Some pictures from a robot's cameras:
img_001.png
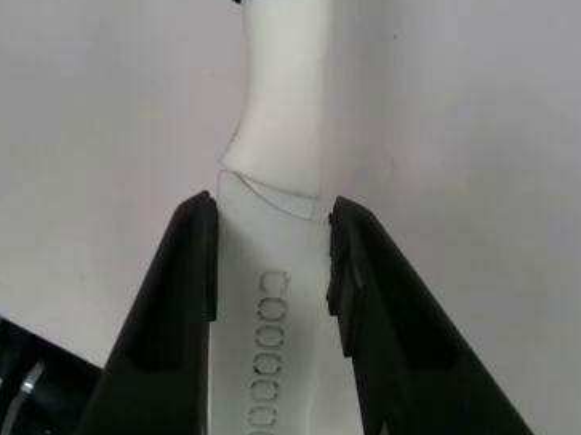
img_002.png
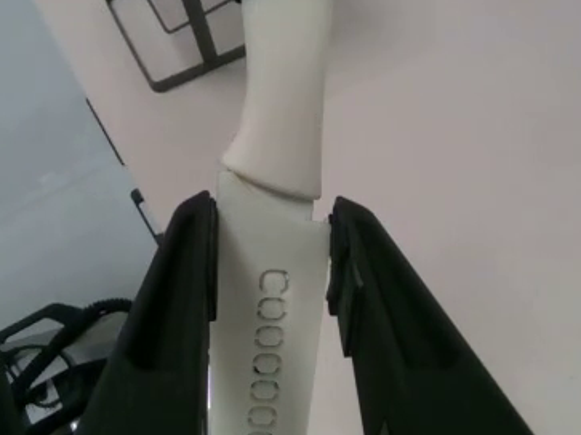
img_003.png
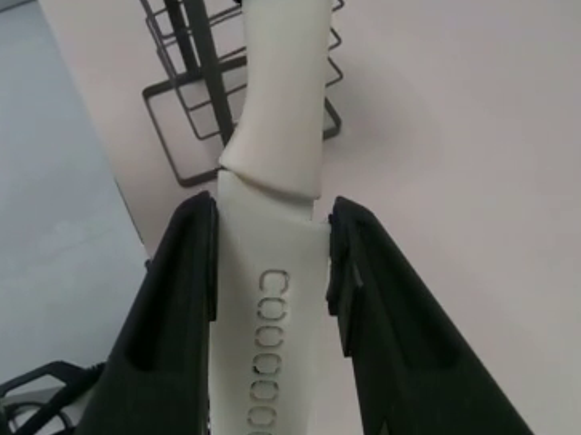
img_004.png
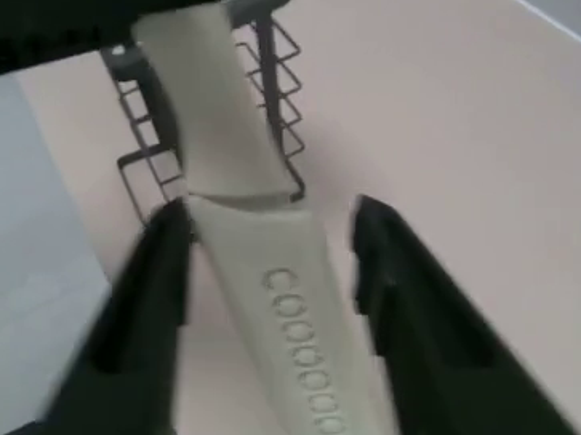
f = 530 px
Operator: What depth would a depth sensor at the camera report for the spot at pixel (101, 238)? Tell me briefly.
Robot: Around 43.4 cm.
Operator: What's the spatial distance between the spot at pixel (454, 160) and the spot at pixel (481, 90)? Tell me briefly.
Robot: Close to 9.3 cm.
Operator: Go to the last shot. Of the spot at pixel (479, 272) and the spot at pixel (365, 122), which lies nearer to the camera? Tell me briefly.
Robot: The spot at pixel (479, 272) is nearer the lens.
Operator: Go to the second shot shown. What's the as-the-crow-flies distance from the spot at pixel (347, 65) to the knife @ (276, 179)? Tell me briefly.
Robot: Estimated: 28.6 cm.
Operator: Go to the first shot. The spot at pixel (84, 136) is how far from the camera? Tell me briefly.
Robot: 20.0 cm, roughly.
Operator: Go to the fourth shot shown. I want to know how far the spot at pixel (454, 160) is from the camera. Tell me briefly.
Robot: Looks like 47.6 cm.
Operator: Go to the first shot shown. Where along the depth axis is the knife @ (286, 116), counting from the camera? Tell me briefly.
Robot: Roughly 10.8 cm from the viewpoint.
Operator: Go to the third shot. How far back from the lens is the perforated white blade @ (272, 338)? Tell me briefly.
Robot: 11.8 cm, roughly.
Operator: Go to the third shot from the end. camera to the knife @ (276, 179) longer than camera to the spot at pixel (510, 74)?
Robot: No.
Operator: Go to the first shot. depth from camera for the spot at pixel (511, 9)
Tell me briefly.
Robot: Close to 21.5 cm.
